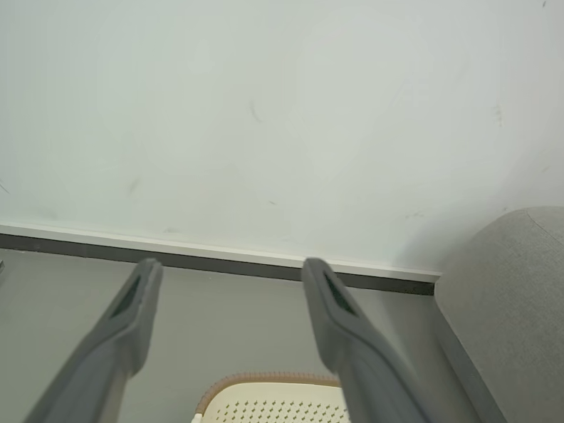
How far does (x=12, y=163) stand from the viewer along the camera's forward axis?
0.595 m

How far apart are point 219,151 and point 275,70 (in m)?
0.165

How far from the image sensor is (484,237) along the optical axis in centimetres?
65.8

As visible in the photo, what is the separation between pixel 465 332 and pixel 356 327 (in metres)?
0.656

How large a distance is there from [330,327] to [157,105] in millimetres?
590

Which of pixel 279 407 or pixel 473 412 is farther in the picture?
pixel 473 412

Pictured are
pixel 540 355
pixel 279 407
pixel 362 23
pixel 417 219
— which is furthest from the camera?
pixel 417 219

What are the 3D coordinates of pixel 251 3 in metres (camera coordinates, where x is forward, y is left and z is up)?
(0.535, 0.046, 0.308)

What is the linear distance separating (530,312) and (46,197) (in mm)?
852

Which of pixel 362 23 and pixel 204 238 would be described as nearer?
pixel 362 23

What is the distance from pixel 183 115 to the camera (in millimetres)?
603

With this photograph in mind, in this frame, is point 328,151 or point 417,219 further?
point 417,219

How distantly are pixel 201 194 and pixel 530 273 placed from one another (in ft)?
1.812

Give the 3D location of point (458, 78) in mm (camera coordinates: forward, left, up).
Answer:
(644, -288, 219)

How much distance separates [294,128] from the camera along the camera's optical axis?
64.7 centimetres

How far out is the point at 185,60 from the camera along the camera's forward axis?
22.00 inches

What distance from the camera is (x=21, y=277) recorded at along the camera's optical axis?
0.625 metres

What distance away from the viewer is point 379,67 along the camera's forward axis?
0.614 m

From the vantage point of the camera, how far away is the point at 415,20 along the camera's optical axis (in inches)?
23.05

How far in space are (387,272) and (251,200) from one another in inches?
14.70

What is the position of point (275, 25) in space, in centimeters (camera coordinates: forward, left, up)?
(55.7, 1.1, 28.2)

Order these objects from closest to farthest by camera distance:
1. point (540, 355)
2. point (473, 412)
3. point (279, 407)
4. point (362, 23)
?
1. point (279, 407)
2. point (540, 355)
3. point (362, 23)
4. point (473, 412)

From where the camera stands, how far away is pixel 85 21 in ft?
1.658
